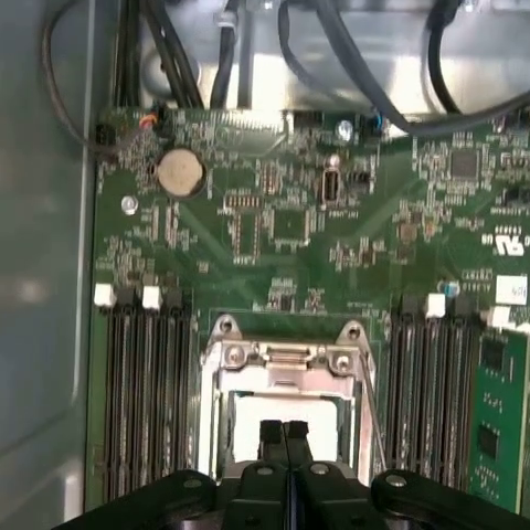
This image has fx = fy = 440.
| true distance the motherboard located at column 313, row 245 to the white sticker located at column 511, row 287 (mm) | 87 |
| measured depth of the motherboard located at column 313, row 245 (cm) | 19.2 |
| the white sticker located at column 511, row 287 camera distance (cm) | 18.6 |
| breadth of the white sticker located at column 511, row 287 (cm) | 1.3 |
